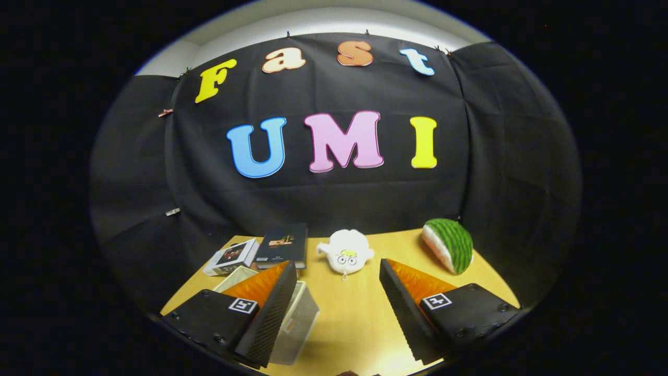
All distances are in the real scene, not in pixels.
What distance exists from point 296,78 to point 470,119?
3.421ft

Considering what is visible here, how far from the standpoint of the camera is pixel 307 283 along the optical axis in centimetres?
49.2

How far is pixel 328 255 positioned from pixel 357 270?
0.371 feet

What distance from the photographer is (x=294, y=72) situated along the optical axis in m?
0.643

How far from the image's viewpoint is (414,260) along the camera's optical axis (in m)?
0.546

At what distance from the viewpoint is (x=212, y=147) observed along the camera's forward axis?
28.77 inches

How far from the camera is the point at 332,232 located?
891mm

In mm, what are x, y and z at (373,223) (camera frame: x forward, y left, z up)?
(883, -186, -173)

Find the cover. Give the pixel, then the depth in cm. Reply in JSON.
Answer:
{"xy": [283, 245], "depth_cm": 53.9}

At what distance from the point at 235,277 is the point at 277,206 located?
1.812ft

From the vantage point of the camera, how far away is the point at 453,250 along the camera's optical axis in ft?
1.370

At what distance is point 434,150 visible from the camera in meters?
0.790

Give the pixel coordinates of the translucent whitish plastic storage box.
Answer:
(299,326)

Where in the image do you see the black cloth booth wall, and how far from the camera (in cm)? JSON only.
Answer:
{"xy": [334, 199], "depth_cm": 84.1}

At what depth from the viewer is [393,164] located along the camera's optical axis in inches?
31.55

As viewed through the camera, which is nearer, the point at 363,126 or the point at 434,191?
the point at 363,126

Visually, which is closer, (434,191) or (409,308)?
(409,308)

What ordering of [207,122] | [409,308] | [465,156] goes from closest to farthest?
[409,308]
[207,122]
[465,156]

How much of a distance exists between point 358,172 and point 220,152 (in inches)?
29.66

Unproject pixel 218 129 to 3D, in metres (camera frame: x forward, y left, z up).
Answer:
(0.703, 0.657, 0.408)

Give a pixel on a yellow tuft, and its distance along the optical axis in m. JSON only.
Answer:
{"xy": [345, 251], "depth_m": 0.523}
